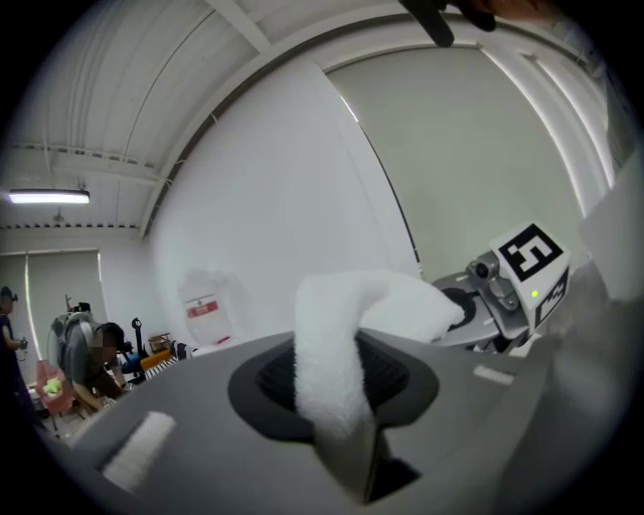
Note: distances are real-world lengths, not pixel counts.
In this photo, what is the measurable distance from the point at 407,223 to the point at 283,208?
580 millimetres

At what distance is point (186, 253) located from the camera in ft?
3.69

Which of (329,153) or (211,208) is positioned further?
(211,208)

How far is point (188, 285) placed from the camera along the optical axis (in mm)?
712

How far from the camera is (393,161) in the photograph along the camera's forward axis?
24.95 inches

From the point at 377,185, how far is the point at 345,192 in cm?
12.8

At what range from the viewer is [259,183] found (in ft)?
2.42

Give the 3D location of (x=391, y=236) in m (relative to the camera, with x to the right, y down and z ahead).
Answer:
(0.245, -0.070, 0.521)

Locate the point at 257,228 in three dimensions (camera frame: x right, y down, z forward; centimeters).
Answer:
(-35.8, -14.5, 75.1)

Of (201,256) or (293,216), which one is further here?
(201,256)

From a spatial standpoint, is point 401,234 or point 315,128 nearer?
point 401,234

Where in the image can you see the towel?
(332,352)

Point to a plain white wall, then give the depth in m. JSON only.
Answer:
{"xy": [273, 222], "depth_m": 0.709}

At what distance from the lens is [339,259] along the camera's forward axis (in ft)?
1.96

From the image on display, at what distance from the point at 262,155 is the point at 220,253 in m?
0.67

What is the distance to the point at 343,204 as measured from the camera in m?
0.58

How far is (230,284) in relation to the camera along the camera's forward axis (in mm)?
859

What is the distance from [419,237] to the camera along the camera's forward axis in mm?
617

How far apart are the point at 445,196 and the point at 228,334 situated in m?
1.45
